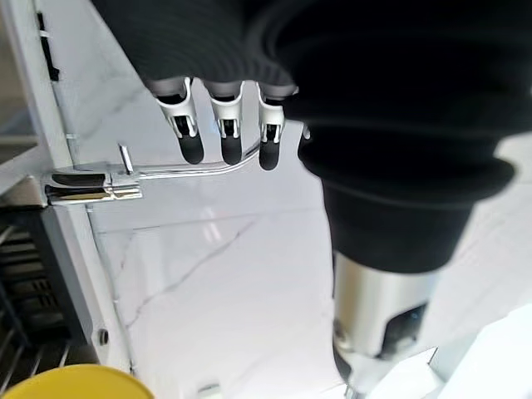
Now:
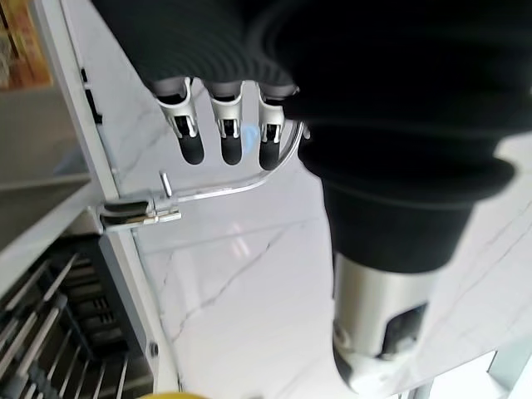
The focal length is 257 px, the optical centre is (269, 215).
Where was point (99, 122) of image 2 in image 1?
[55, 78]
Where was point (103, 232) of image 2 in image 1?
[48, 205]
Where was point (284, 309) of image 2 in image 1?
[249, 300]
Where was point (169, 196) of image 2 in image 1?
[129, 172]
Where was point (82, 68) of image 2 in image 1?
[39, 12]
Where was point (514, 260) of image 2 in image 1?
[470, 267]
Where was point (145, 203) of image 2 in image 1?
[102, 176]
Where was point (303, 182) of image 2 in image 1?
[281, 172]
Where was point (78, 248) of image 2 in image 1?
[15, 220]
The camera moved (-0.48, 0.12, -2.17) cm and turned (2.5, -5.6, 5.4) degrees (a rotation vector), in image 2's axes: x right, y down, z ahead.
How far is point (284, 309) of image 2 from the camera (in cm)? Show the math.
Same point in image 1: (249, 300)
Lens distortion: small
With the camera's turn undone = (249, 300) rotated by (-2.5, 5.6, -5.4) degrees = (283, 313)
Shift in y = 313 - 309 = 4 px, too small to triangulate
Estimated depth ~ 68.1 cm
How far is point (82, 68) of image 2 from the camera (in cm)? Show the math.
Same point in image 1: (39, 12)
Lens distortion: too large to triangulate
Estimated depth ~ 38.0 cm
